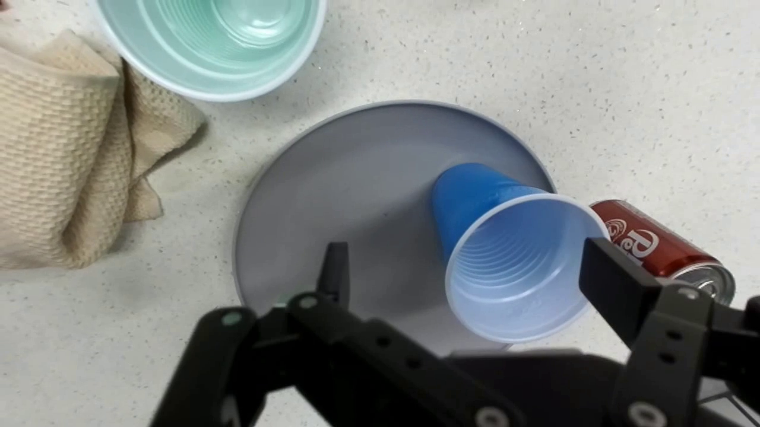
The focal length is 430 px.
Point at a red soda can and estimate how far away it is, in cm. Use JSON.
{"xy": [655, 248], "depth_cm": 28.8}
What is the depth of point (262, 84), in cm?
18.9
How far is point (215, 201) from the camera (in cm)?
32.8
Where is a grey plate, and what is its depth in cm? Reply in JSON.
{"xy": [341, 190], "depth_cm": 33.0}
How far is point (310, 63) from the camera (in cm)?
29.5
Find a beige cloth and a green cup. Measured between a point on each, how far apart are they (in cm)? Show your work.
Beige cloth: at (93, 122), depth ≈ 24.3 cm
Green cup: at (220, 49), depth ≈ 24.4 cm
Gap in the image plane ≈ 8.2 cm
Depth gap = 24.4 - 24.3 = 0.1 cm
Straight-line distance = √(gap in the image plane² + depth gap²) = √(8.2² + 0.1²) = 8.2 cm
